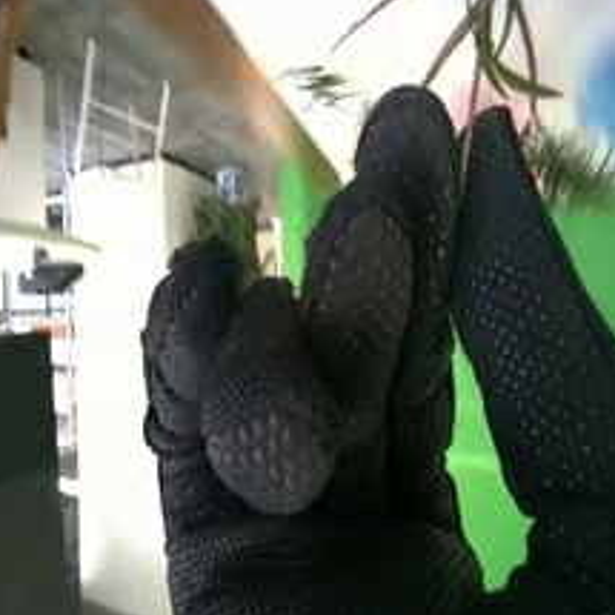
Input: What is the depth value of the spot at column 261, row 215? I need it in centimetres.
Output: 315.6
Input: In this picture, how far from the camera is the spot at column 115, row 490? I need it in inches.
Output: 110.7
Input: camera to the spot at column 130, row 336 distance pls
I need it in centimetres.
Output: 276.4
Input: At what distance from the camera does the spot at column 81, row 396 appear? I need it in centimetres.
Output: 286.4
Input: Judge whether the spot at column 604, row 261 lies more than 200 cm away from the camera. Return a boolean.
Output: False
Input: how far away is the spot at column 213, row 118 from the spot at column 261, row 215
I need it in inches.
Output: 44.2
